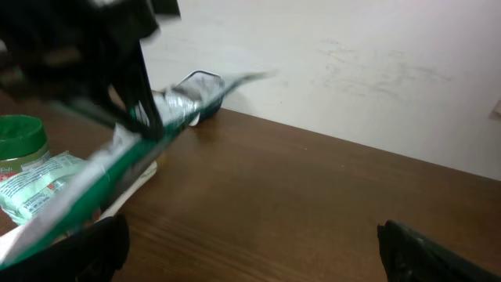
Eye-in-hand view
The package at pixel column 28, row 189 — left of the gripper or not? Answer: yes
Measure the sideways offset of the green-lidded jar from the jaws. Answer: left by 24.8 centimetres
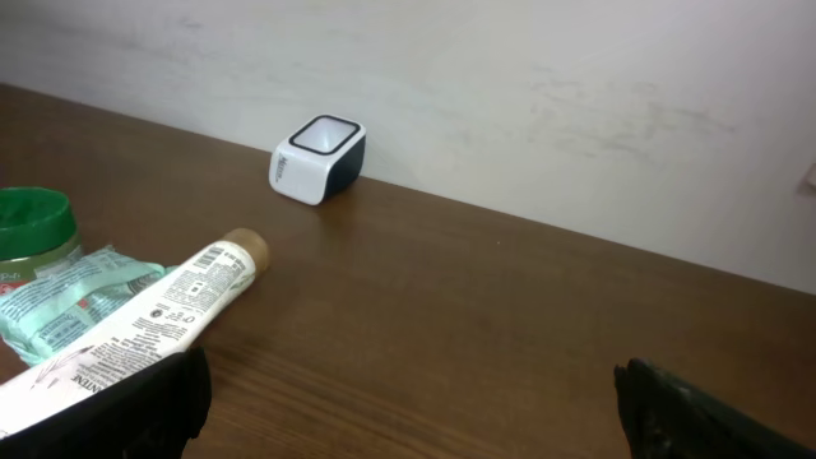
The green packet — left of the gripper or not? Answer: yes
Measure the sideways offset of the white tube from the jaws. Answer: left by 17.1 centimetres
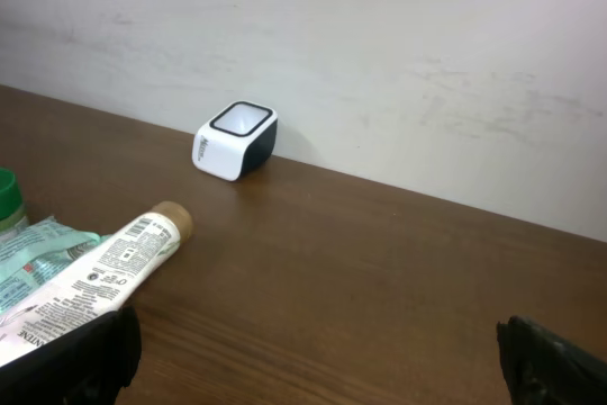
The white tube — left of the gripper or not? Answer: yes
Measure the sideways offset of the green packet from the jaws. Answer: left by 23.0 centimetres
